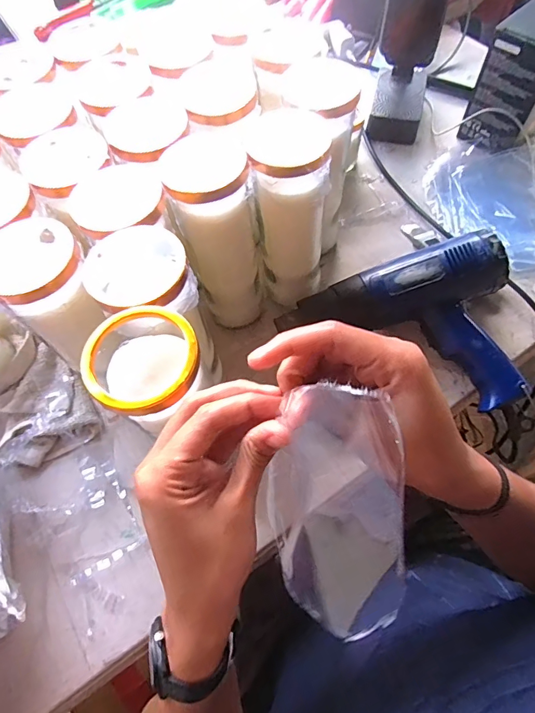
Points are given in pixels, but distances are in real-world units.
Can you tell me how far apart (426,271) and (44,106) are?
1.339ft

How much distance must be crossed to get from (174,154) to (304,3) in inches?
26.39

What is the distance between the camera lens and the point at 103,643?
0.363 m

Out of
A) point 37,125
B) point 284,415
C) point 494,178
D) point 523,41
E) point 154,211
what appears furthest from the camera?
point 494,178

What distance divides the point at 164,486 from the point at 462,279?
0.372 metres

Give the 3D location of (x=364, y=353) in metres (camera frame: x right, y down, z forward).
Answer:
(0.050, -0.001, 0.208)

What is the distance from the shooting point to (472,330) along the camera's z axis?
1.429 ft

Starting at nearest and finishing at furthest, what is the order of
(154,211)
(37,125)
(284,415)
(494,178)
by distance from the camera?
1. (284,415)
2. (154,211)
3. (37,125)
4. (494,178)

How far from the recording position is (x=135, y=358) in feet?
0.942

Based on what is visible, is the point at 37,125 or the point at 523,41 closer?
the point at 37,125

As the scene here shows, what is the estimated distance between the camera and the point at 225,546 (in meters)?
0.208

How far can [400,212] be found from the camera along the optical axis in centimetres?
57.4

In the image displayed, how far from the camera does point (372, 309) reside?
442mm

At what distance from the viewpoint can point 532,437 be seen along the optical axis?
116.9 centimetres

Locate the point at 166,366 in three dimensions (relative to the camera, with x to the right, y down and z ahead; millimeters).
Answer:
(-71, 7, 289)

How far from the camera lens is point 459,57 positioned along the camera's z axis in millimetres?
742

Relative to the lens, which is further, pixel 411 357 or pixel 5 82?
pixel 5 82

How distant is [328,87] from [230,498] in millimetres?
372

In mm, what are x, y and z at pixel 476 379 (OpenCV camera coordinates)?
(221, 24, 432)

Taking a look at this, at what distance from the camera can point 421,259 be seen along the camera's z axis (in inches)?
17.12

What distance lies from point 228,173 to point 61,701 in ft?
1.533

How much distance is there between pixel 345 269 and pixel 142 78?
30.6 cm

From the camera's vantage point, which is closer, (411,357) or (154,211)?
(411,357)
